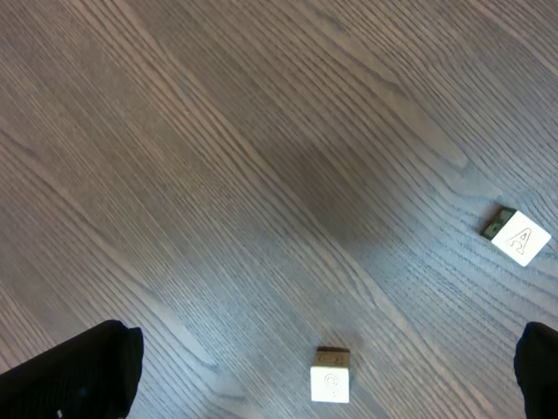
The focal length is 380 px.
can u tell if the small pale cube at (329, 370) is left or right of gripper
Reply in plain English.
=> For alignment with the small pale cube at (329, 370), the direction of travel is right.
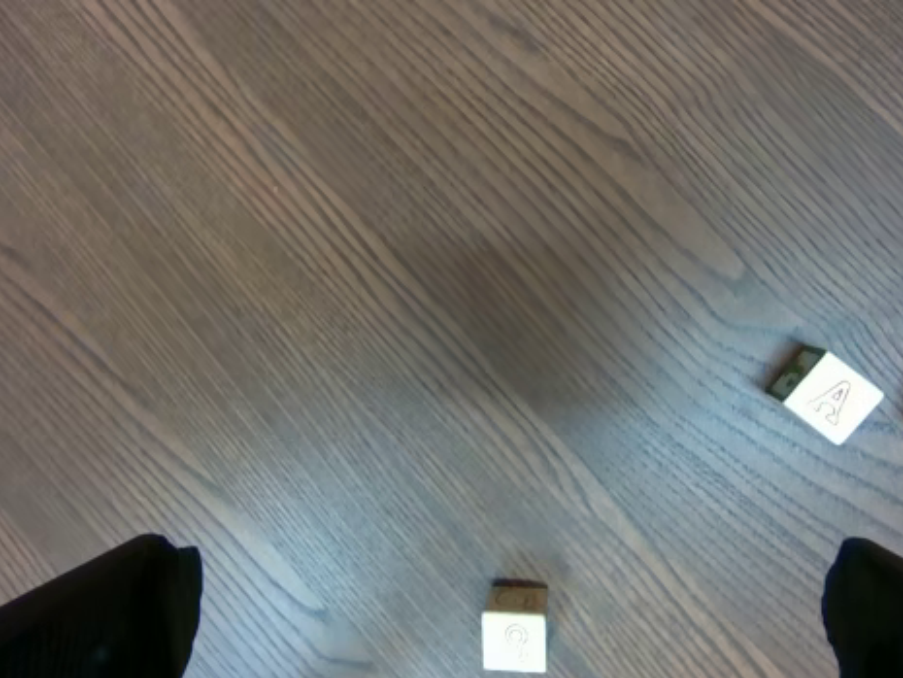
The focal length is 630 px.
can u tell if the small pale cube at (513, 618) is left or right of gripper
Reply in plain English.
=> For alignment with the small pale cube at (513, 618), the direction of travel is right.
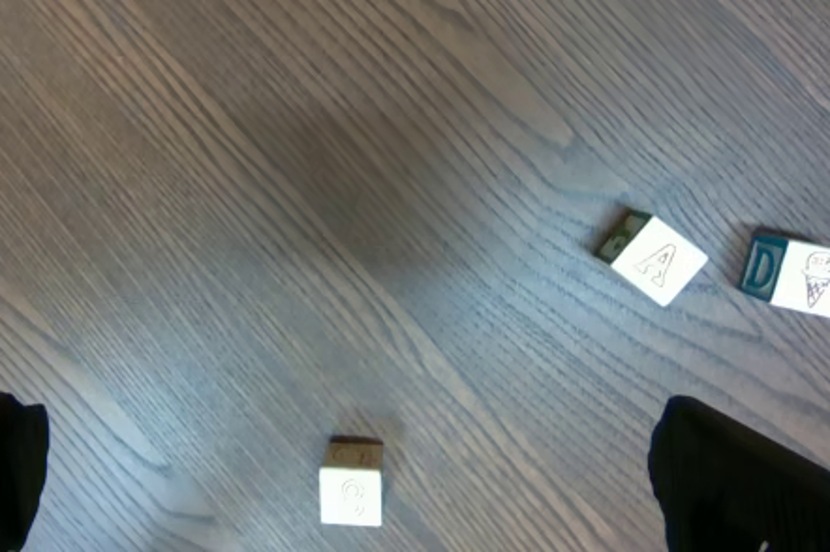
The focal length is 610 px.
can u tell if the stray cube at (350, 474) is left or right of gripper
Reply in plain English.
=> For alignment with the stray cube at (350, 474), the direction of travel is right.
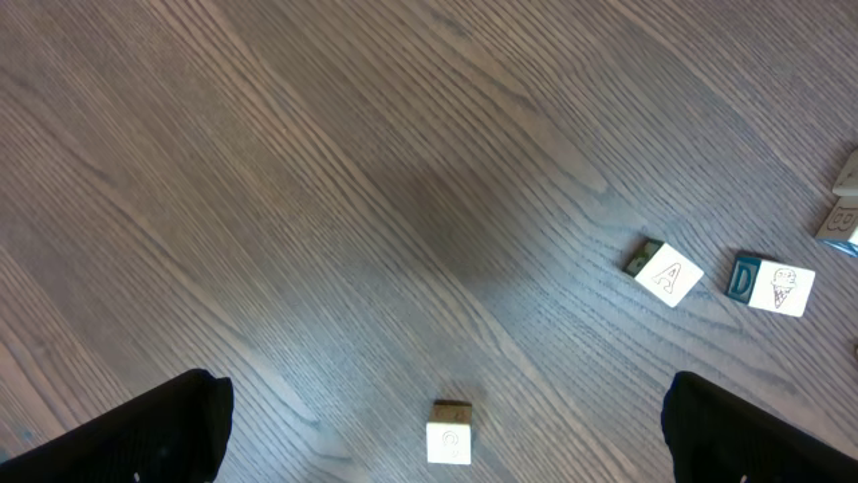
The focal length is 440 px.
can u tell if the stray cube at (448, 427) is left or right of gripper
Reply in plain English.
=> For alignment with the stray cube at (448, 427), the direction of travel is right.
